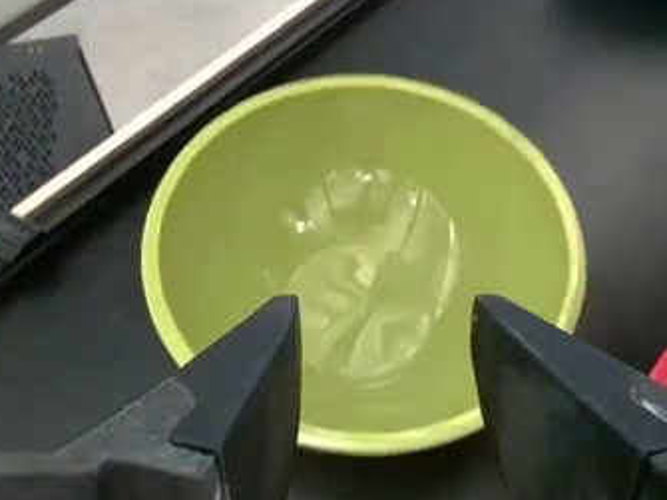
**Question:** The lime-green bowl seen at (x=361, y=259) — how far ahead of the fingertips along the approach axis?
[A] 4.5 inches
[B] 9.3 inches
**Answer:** [B]

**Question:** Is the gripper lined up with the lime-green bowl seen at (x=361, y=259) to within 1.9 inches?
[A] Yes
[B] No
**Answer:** [B]

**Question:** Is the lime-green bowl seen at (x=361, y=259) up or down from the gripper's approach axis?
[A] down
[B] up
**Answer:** [A]

